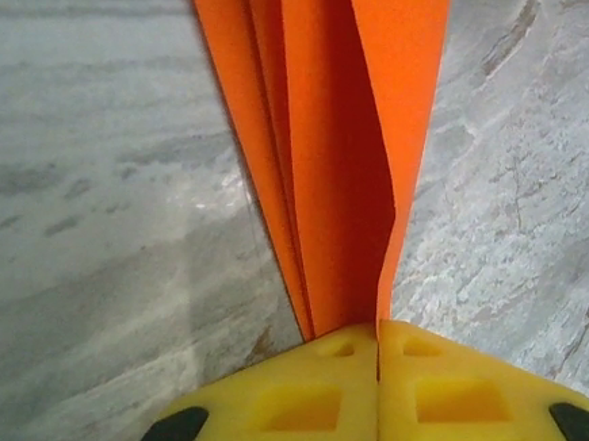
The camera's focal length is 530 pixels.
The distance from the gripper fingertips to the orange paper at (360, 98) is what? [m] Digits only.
0.046

